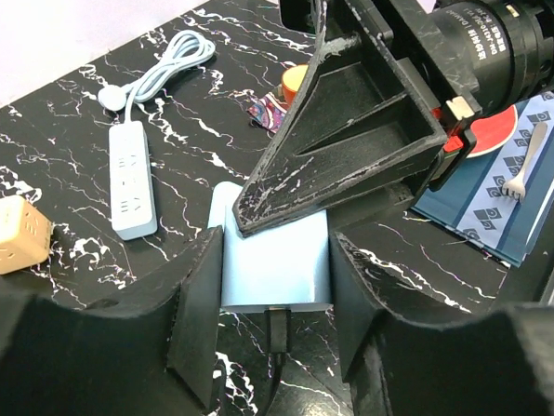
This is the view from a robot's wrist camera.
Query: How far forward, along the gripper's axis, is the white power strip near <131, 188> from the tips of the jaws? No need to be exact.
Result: 20 centimetres
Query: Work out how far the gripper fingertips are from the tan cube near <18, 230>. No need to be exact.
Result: 33 centimetres
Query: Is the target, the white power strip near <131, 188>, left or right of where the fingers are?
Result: left
